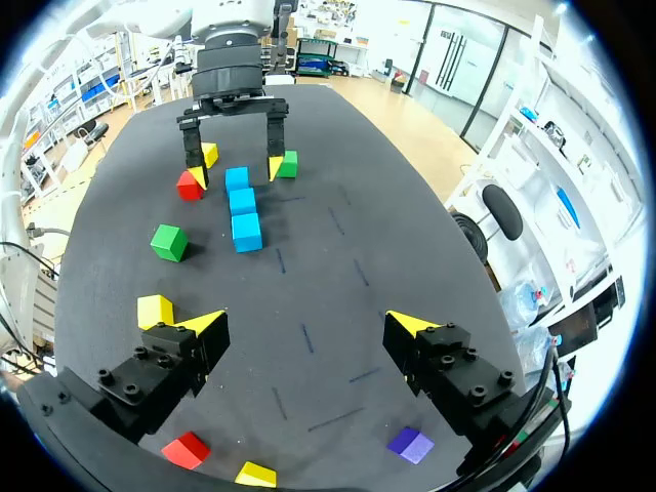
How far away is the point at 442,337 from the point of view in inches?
2.51

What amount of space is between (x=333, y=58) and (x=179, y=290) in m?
4.224

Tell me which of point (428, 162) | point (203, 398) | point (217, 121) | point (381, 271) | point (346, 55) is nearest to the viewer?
point (203, 398)

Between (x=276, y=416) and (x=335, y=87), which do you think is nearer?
(x=276, y=416)

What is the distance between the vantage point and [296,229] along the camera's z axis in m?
0.265

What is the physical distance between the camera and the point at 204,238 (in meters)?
0.239

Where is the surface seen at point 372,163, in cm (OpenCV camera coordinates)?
(10.5, -13.8, 36.8)

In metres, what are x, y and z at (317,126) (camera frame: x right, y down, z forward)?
(0.006, -0.242, 0.422)

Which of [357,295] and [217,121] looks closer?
[357,295]

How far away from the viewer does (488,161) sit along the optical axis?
37.82 inches

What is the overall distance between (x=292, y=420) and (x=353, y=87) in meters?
3.789

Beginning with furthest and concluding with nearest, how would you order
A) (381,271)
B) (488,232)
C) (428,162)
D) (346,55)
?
1. (346,55)
2. (428,162)
3. (488,232)
4. (381,271)

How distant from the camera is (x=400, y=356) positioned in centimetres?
8.1

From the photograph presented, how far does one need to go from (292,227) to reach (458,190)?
143.6cm

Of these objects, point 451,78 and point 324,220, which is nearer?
point 324,220

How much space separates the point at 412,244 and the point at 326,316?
0.156 metres

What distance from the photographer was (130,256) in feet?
0.676

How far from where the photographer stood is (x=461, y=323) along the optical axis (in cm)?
21.6

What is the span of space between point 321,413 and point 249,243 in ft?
0.620

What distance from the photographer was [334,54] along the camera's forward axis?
2.849 meters

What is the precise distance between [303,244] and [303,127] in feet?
0.941

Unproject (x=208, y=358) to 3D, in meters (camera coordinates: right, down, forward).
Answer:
(-0.047, 0.052, 0.077)

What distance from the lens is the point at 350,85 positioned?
286.2 centimetres
